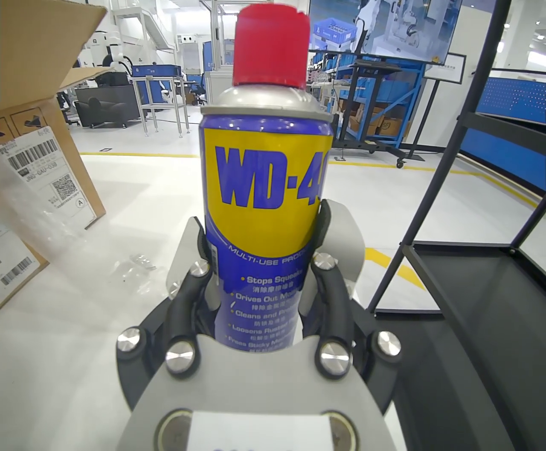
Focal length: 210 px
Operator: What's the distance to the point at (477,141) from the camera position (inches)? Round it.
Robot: 90 inches
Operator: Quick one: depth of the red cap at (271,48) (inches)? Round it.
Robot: 3 inches
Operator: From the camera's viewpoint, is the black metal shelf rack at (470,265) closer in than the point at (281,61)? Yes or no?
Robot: no
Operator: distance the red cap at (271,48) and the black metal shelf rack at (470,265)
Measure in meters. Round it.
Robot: 0.76 meters
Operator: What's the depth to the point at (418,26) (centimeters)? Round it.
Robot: 182 centimeters
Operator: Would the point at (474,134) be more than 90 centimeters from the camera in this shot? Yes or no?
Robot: yes
